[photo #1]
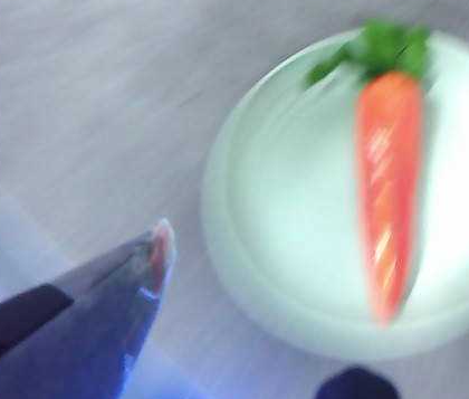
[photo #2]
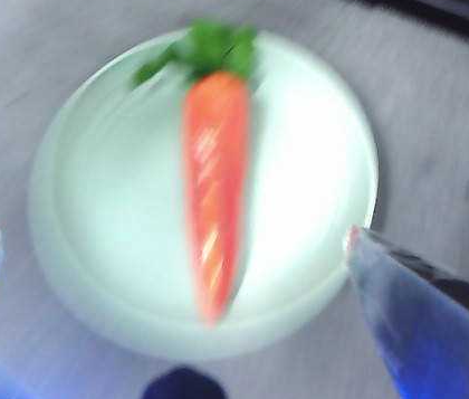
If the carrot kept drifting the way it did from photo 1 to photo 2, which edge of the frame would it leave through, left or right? left
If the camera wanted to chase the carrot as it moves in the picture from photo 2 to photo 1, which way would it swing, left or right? right
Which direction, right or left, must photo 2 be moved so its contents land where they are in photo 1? right
